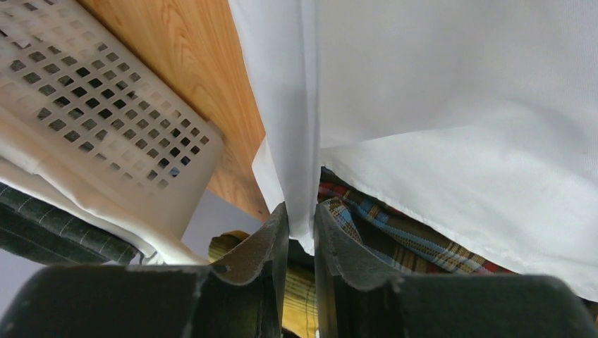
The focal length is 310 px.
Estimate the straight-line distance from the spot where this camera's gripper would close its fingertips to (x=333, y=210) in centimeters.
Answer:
5.2

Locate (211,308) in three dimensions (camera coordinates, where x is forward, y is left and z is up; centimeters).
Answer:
(3.2, 1.0, -1.4)

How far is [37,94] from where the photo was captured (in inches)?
7.64

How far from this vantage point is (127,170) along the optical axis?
0.216 m

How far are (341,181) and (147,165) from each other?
0.144 meters

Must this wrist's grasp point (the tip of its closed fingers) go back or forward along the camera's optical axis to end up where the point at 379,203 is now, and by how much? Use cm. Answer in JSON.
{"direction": "forward", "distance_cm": 5.7}

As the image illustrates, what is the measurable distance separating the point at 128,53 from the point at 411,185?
0.796ft

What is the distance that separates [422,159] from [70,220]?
0.204 metres

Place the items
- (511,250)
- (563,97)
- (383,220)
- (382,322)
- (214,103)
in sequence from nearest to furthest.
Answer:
(382,322) → (563,97) → (511,250) → (383,220) → (214,103)

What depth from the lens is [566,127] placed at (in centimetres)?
11.1

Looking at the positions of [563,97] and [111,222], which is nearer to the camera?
[563,97]

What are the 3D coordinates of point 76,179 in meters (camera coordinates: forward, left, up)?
(0.179, 0.136, -0.004)

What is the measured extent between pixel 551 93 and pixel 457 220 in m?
0.090

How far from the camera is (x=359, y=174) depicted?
196mm

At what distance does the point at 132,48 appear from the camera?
10.01 inches

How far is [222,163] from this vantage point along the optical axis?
1.142 feet

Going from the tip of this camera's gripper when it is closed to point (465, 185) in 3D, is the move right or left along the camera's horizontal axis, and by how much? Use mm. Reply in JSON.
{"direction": "right", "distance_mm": 86}

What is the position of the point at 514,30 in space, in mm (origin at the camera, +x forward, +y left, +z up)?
(97, -68, 46)

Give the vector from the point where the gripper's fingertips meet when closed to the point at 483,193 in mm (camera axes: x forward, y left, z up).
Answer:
(7, -94, 6)

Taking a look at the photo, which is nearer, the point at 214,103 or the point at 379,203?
the point at 379,203

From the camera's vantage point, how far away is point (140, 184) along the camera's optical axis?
21.8 centimetres

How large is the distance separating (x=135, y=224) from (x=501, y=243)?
219 millimetres

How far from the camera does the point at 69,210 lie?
17.3 cm

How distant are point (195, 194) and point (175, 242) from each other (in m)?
0.050

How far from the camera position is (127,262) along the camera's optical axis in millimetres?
187

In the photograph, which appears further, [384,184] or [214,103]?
[214,103]

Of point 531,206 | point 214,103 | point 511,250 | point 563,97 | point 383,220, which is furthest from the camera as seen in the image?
point 214,103
